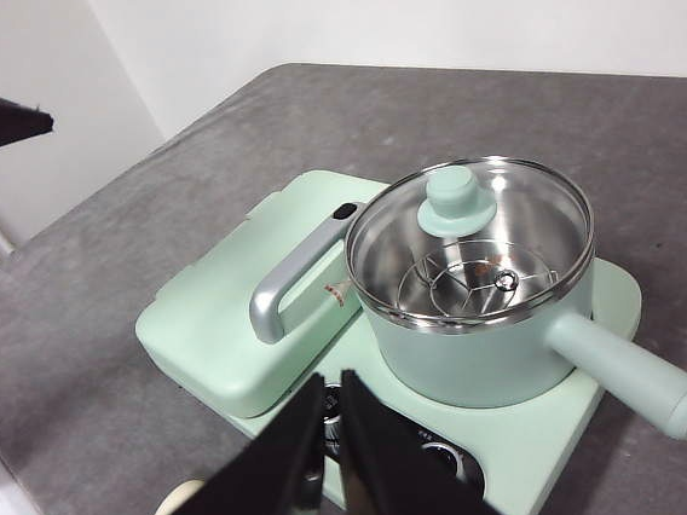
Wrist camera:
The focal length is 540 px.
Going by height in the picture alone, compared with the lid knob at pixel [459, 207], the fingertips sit lower.
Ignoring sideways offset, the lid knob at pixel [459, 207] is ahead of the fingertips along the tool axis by 21.1cm.
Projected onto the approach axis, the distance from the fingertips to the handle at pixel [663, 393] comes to 11.7cm.
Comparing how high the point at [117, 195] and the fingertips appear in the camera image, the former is higher.
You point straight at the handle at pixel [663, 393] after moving 15.9cm right and 8.3cm down.
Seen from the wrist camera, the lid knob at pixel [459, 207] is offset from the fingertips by 7.6cm right.
